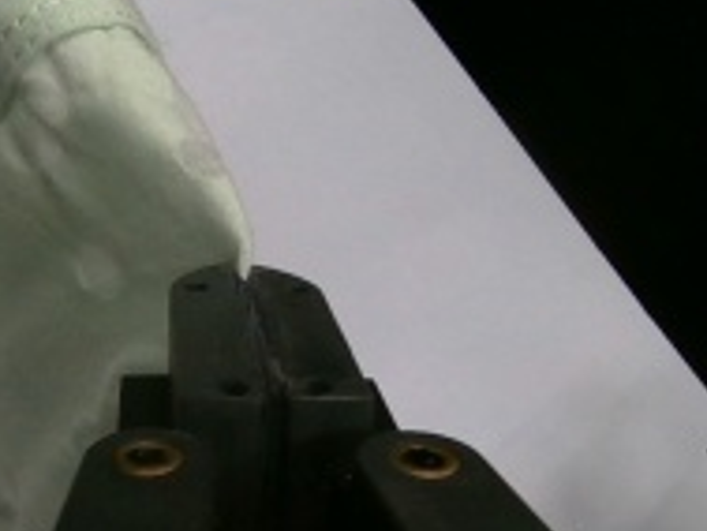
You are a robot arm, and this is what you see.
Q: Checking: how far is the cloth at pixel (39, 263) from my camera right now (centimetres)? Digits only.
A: 13.0
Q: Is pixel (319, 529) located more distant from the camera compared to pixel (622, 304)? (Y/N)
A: N
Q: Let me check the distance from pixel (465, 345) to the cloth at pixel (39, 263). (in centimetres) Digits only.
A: 32.8
